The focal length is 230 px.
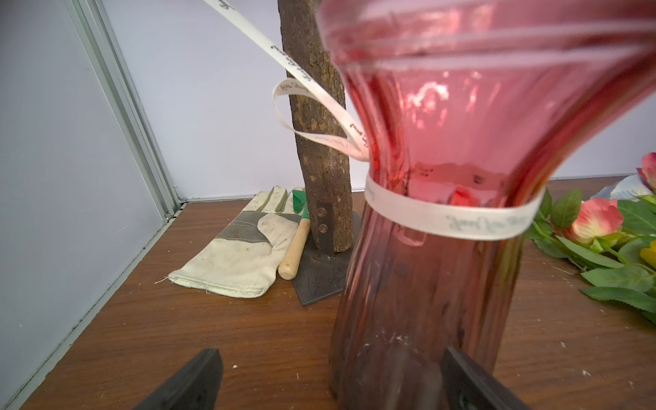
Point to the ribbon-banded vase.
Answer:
(426, 265)

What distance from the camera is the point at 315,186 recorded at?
10.21 inches

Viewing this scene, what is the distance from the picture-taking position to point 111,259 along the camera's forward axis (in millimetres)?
346

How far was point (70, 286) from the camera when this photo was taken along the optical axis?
28.4 centimetres

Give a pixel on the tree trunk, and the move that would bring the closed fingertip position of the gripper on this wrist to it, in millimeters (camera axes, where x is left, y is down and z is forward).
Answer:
(324, 171), offset (4, -100, 149)

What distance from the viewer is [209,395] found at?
8.3cm

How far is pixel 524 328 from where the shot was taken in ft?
0.750

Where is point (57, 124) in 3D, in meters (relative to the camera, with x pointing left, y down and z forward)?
(0.344, -0.117, 0.292)

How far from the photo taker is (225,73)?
1.318 ft

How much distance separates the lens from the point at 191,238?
0.371 m

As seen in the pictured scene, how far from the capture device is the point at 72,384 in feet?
0.655

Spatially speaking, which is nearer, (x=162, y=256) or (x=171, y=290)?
(x=171, y=290)

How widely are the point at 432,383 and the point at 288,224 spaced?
0.927 ft

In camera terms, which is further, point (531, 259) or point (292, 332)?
point (531, 259)

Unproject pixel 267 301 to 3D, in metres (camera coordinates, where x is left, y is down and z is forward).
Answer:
(0.070, 0.085, 0.264)

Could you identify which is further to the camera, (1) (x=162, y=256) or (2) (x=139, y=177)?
(2) (x=139, y=177)

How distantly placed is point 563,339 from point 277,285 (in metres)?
0.297

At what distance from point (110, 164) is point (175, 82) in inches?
6.58

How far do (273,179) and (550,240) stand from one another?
47.2 centimetres
